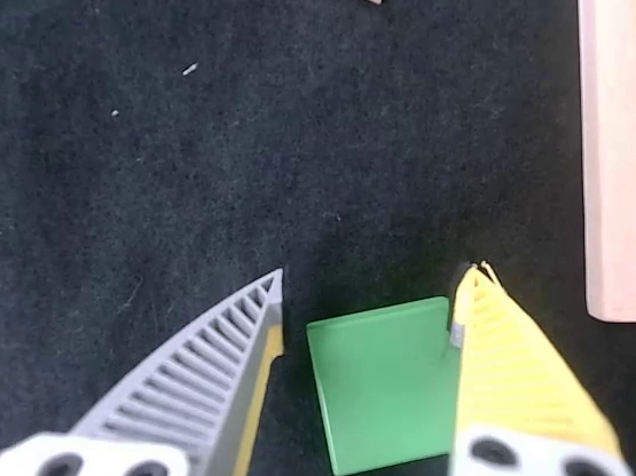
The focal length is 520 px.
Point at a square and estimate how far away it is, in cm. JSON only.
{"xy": [382, 396], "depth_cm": 12.0}
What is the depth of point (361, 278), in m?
0.13
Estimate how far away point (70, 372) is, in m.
0.13
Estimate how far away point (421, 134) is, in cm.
12.9
